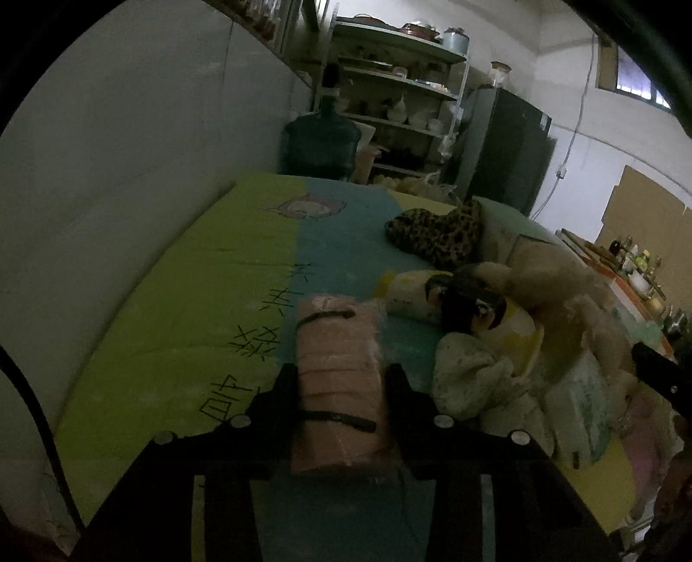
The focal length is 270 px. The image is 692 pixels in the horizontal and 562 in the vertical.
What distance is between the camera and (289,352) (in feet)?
0.45

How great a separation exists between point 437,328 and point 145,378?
17.9 centimetres

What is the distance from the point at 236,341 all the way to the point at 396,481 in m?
0.11

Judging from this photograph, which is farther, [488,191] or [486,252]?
[488,191]

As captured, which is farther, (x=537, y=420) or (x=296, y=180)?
(x=296, y=180)

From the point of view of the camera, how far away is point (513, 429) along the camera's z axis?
0.10 m

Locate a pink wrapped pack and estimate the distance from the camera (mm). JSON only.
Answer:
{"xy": [335, 381], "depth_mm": 106}

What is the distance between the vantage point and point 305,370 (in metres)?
0.11

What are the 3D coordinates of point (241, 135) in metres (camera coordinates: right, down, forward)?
(-0.177, -0.288, 0.372)

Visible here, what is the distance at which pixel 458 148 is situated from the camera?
1767mm

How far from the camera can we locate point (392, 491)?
8.9 cm

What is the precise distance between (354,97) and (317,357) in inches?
84.05

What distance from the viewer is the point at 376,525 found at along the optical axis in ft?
0.25

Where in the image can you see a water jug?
(322,144)

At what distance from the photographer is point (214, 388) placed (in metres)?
0.11

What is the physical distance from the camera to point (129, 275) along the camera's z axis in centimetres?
15.8

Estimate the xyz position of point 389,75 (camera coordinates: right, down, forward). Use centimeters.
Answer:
(31.4, -154.4, 130.5)

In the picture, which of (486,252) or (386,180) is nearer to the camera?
(486,252)

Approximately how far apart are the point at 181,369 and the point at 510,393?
16.7 cm

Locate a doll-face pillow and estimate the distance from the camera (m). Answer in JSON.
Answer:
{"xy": [467, 302], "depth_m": 0.141}

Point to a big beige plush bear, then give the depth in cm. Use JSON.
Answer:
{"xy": [558, 289], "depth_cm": 11.7}

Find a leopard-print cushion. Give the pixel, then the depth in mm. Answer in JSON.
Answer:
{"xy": [437, 233], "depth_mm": 235}

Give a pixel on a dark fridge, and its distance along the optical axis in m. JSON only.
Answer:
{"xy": [506, 151], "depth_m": 1.449}
